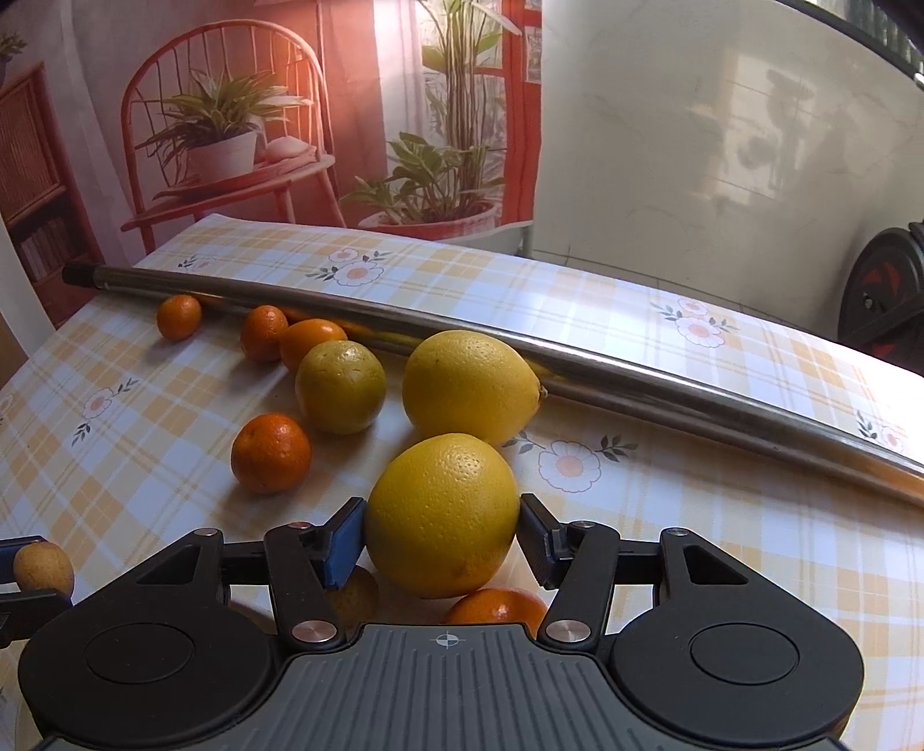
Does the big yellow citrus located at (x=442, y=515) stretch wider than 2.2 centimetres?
yes
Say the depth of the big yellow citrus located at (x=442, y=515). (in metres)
0.117
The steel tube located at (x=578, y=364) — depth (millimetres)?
213
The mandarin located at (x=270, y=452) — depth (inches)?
7.1
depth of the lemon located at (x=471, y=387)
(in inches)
7.1
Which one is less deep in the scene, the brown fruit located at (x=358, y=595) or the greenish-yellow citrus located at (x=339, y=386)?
brown fruit
